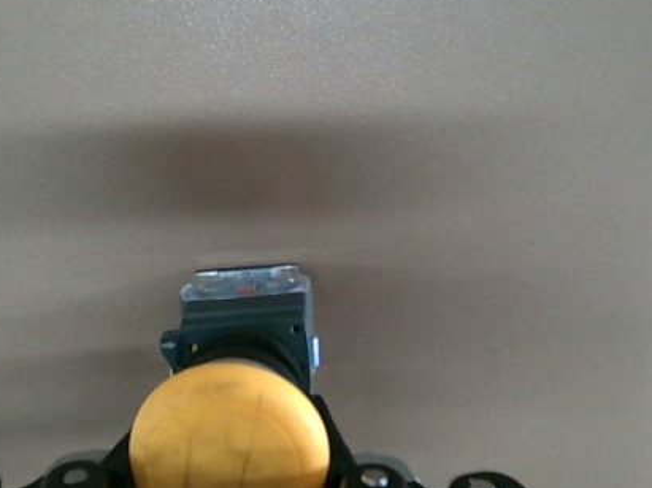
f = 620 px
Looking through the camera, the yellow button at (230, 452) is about 4.6 inches away.
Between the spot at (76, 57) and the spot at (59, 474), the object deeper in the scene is the spot at (76, 57).
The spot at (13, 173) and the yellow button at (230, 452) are 4.6 inches apart.
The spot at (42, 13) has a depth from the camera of 6.6 inches.
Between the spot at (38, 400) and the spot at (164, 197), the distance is 3.2 inches.
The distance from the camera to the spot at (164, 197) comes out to 7.2 inches.
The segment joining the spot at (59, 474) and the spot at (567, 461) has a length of 6.7 inches.
